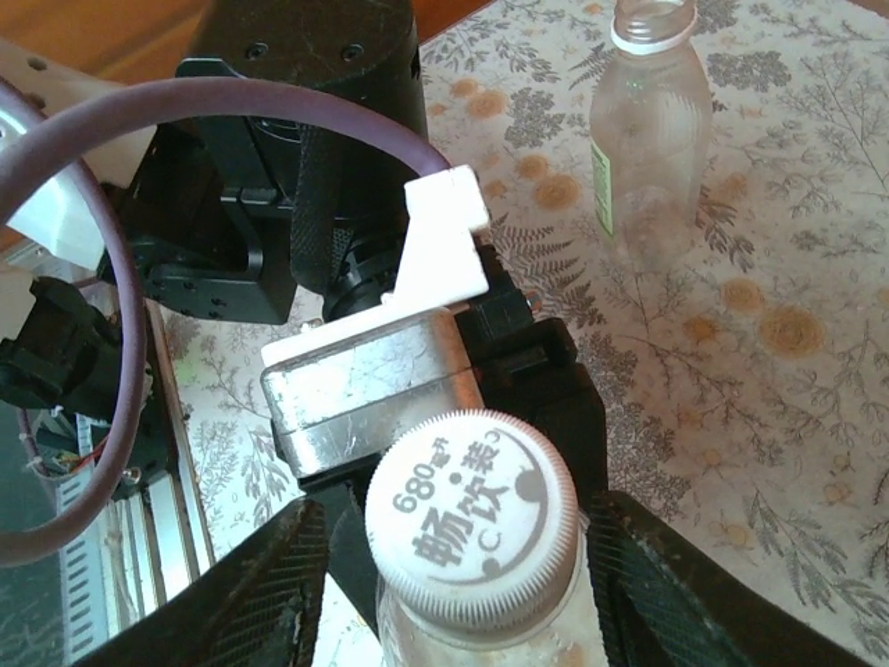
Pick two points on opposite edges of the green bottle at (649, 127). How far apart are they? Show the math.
True size ~ 6.8 cm
Edge pixels: (591, 127), (710, 127)
Size in the image = 710 - 591 = 119 px
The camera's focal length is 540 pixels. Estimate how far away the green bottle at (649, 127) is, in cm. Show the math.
Depth = focal length * true size / size in the image = 540 * 6.8 / 119 = 30.9 cm
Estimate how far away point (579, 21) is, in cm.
57.3
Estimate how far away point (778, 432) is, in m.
0.337
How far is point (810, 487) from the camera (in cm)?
31.9
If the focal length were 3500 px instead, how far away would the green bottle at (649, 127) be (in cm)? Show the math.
Depth = focal length * true size / size in the image = 3500 * 6.8 / 119 = 200.0 cm
